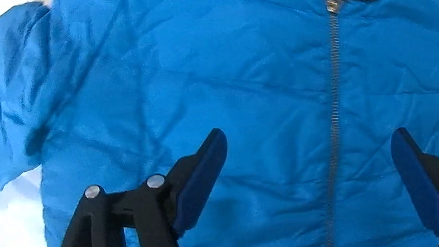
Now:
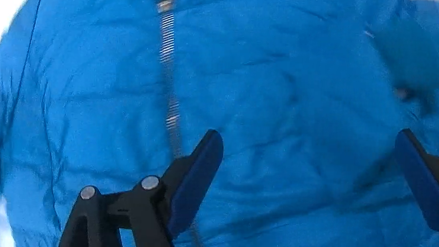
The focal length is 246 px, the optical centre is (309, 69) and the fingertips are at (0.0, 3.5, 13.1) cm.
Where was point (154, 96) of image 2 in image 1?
[318, 105]
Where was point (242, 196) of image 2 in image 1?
[387, 214]
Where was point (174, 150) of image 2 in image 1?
[330, 164]
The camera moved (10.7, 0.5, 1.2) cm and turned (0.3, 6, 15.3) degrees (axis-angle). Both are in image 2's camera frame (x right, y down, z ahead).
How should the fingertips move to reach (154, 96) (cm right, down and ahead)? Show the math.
Same point in image 1: (318, 105)
Lens distortion: too large to triangulate
Depth by eye ≈ 15.2 cm
Right of the camera ≈ -11.3 cm
Down from the camera ≈ 2.0 cm
Offset = (right, down, depth) - fingertips = (-11.3, 2.0, 15.2) - (0.0, 3.5, 13.1) = (-11.3, -1.5, 2.1) cm
Between the fingers? no
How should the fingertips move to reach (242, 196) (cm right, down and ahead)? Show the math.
Same point in image 1: (387, 214)
Lens distortion: too large to triangulate
Depth by eye ≈ 14.1 cm
Right of the camera ≈ -4.4 cm
Down from the camera ≈ 8.3 cm
Offset = (right, down, depth) - fingertips = (-4.4, 8.3, 14.1) - (0.0, 3.5, 13.1) = (-4.4, 4.8, 1.0) cm
Between the fingers? no
